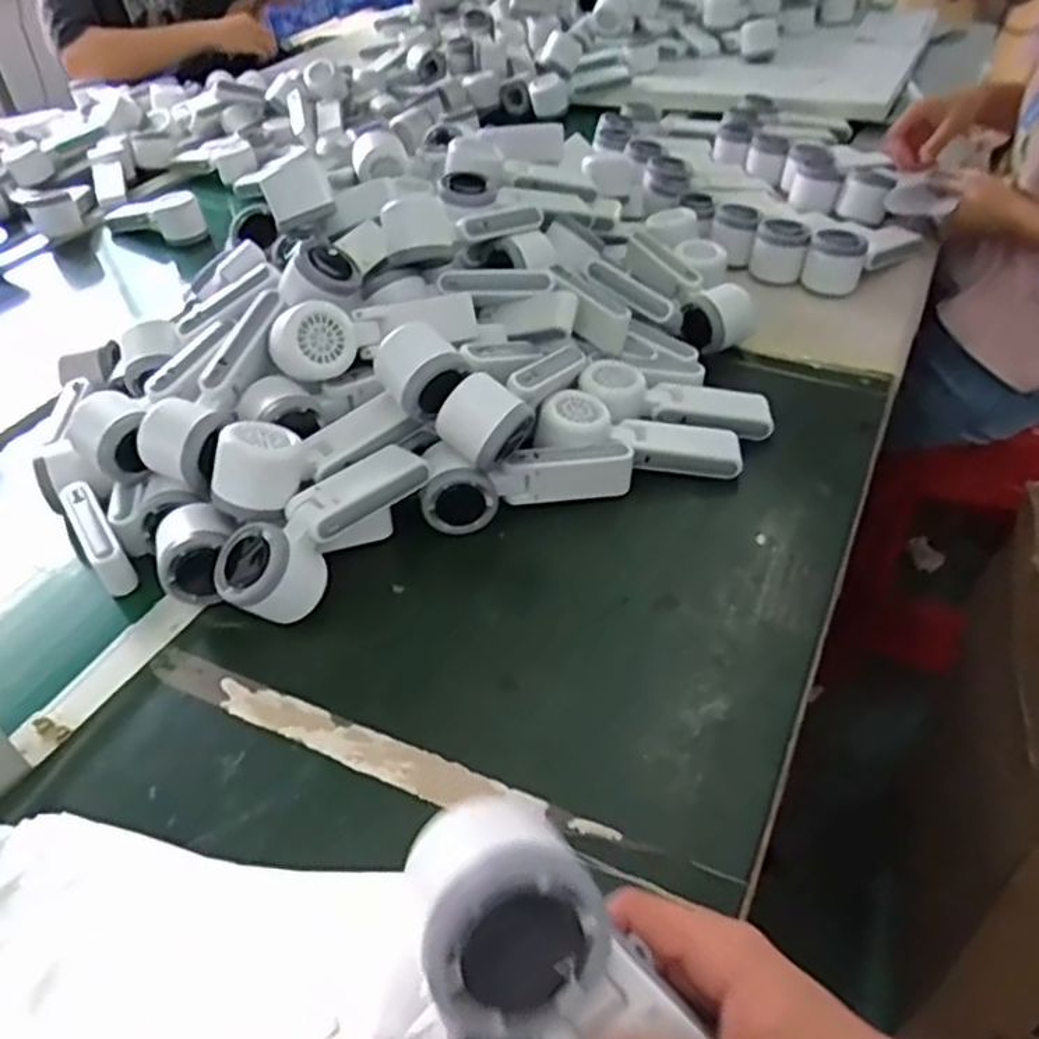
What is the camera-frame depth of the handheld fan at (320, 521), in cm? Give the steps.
Edges: (236, 608), (400, 447)
Actual span parallel to the image plane ~ 16.6 cm
Span in the image = sqrt((400 - 236)**2 + (608 - 447)**2) = 230 px
Focal length ~ 830 px
Depth = focal length * actual span / span in the image = 830 * 16.6 / 230 = 59.9 cm
